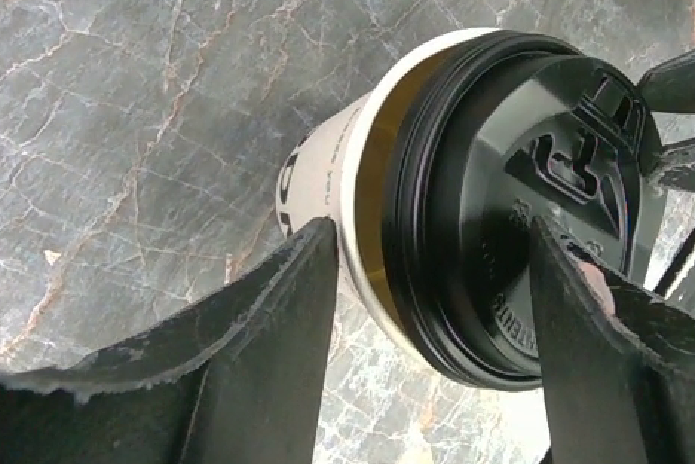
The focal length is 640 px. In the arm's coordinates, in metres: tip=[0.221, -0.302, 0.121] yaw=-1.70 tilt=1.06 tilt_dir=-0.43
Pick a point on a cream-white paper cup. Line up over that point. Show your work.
Cream-white paper cup: pixel (330, 183)
Where the gripper would land: (430, 232)
Gap right in the picture ≈ -0.019 m
Gap up in the picture ≈ 0.012 m
Picture right, in the arm's axes = (cos(yaw), sin(yaw)) = (cos(-1.70), sin(-1.70)) = (-0.129, -0.992)
Picture up, in the arm's axes = (-sin(yaw), cos(yaw)) = (0.992, -0.129)
Move = gap right × picture right + gap up × picture up = -0.019 × (-0.129, -0.992) + 0.012 × (0.992, -0.129) = (0.014, 0.017) m
Goal = tip + move = (0.221, -0.302) + (0.014, 0.017) = (0.235, -0.285) m
Length of the move = √(0.014² + 0.017²) = 0.022 m
Already lined up (within 0.02 m)? 0.022 ≥ 0.02, so no
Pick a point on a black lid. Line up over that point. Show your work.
Black lid: pixel (527, 136)
Where the gripper would land: (430, 232)
Gap right in the picture ≈ 0.016 m
Gap up in the picture ≈ 0.021 m
Picture right, in the arm's axes = (cos(yaw), sin(yaw)) = (cos(-1.70), sin(-1.70)) = (-0.129, -0.992)
Picture up, in the arm's axes = (-sin(yaw), cos(yaw)) = (0.992, -0.129)
Move = gap right × picture right + gap up × picture up = 0.016 × (-0.129, -0.992) + 0.021 × (0.992, -0.129) = (0.019, -0.019) m
Goal = tip + move = (0.221, -0.302) + (0.019, -0.019) = (0.240, -0.321) m
Length of the move = √(0.019² + (-0.019)²) = 0.027 m
Already lined up (within 0.02 m)? 0.027 ≥ 0.02, so no
